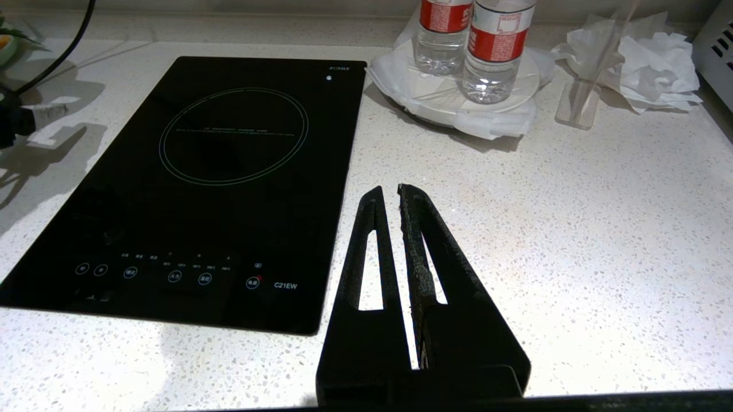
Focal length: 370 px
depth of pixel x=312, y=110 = 485 mm
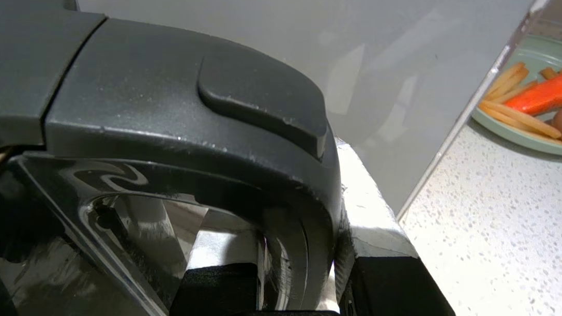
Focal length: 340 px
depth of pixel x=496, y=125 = 346 mm
